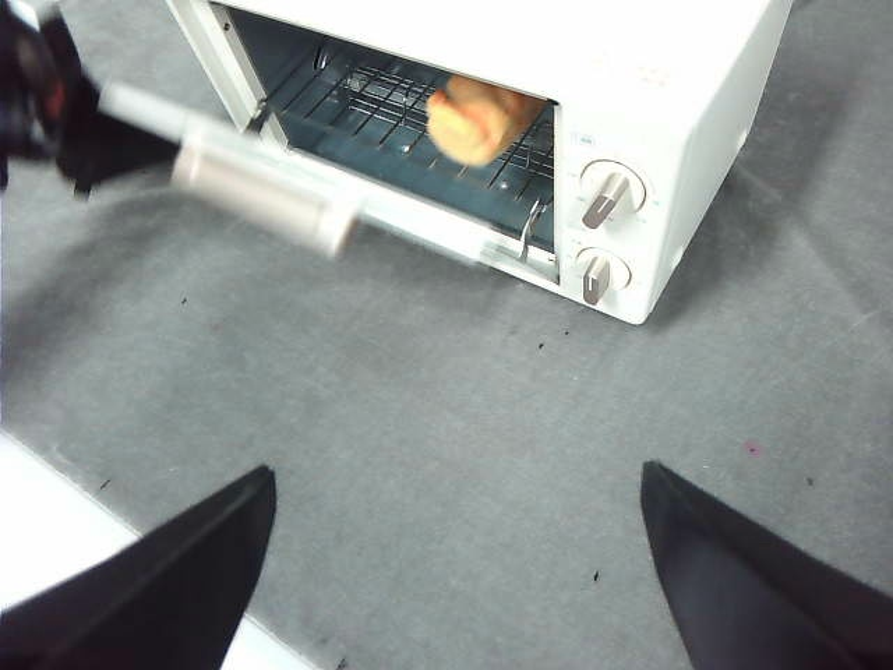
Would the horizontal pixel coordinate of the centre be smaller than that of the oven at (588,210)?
Yes.
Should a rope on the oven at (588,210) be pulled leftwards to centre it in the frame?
Yes.
